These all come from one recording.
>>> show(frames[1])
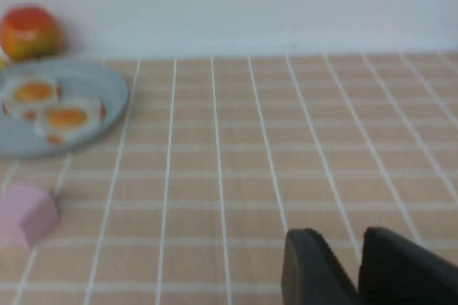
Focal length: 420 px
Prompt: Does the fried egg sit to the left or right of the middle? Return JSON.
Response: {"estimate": "left"}

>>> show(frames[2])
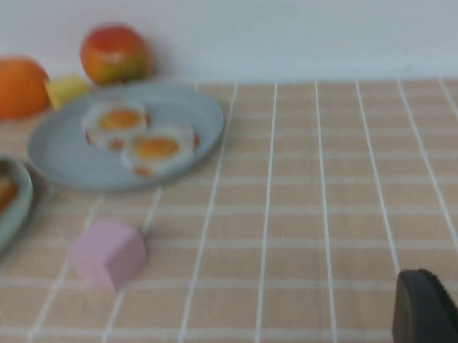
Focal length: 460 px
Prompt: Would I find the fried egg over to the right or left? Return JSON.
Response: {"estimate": "left"}

